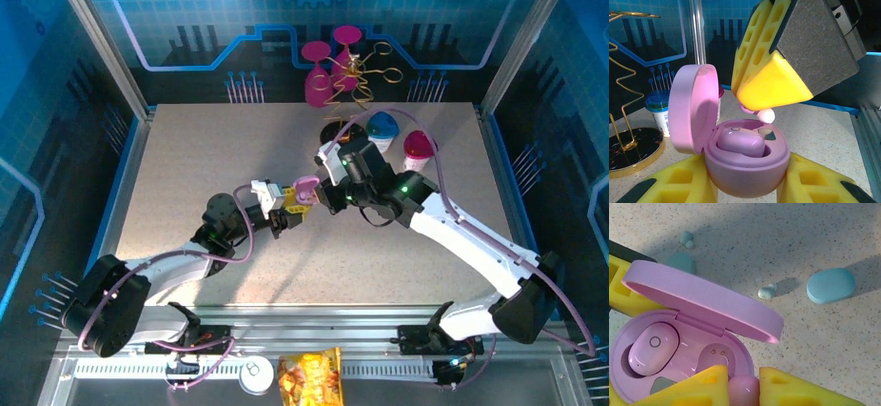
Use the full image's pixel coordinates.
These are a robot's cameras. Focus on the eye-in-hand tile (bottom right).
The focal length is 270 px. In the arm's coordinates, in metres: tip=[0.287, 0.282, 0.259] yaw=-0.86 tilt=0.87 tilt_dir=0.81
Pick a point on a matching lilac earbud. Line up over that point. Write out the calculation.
Matching lilac earbud: at (652, 347)
Where the gripper would land: (744, 380)
Gap right in the picture: about -0.035 m
Gap up in the picture: about 0.012 m
Picture right, in the arm's axes = (cos(yaw), sin(yaw)) = (cos(-0.86), sin(-0.86)) = (0.652, -0.758)
Picture up, in the arm's axes = (-sin(yaw), cos(yaw)) = (0.758, 0.652)
Move = gap right * picture right + gap up * picture up = -0.035 * (0.652, -0.758) + 0.012 * (0.758, 0.652) = (-0.014, 0.034) m
Target = tip + move = (0.287, 0.282) + (-0.014, 0.034) = (0.273, 0.316) m
Length of the move = sqrt((-0.014)^2 + 0.034^2) = 0.037 m
Already lined up (within 0.02 m)? 0.037 >= 0.02, so no
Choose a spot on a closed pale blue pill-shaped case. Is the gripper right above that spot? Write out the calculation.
Closed pale blue pill-shaped case: at (831, 285)
Where the gripper would land: (744, 380)
Gap right in the picture: about 0.085 m
Gap up in the picture: about 0.121 m
Picture right, in the arm's axes = (cos(yaw), sin(yaw)) = (cos(-0.86), sin(-0.86)) = (0.652, -0.758)
Picture up, in the arm's axes = (-sin(yaw), cos(yaw)) = (0.758, 0.652)
Move = gap right * picture right + gap up * picture up = 0.085 * (0.652, -0.758) + 0.121 * (0.758, 0.652) = (0.147, 0.014) m
Target = tip + move = (0.287, 0.282) + (0.147, 0.014) = (0.434, 0.296) m
Length of the move = sqrt(0.147^2 + 0.014^2) = 0.148 m
Lined up (within 0.02 m)? 0.148 >= 0.02, so no
